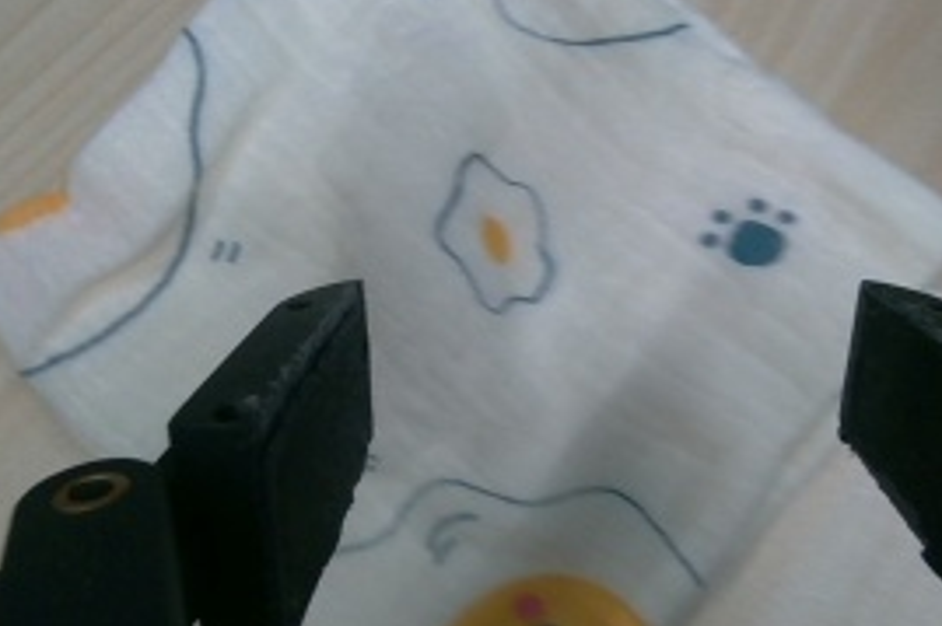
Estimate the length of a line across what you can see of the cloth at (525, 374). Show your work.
Physical size ≈ 16.7 cm
Edges: (168, 50), (735, 566)
Size in the image = √((735 − 168)² + (566 − 50)²) = 767 px
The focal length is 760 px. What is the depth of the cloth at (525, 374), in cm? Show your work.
Distance from the camera = focal length × physical size ÷ size in the image = 760 × 16.7 ÷ 767 = 16.5 cm
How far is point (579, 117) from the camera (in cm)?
17.1
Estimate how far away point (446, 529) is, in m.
0.14
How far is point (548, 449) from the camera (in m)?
0.15
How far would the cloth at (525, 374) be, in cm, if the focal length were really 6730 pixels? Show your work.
Distance from the camera = focal length × physical size ÷ size in the image = 6730 × 16.7 ÷ 767 = 146.5 cm
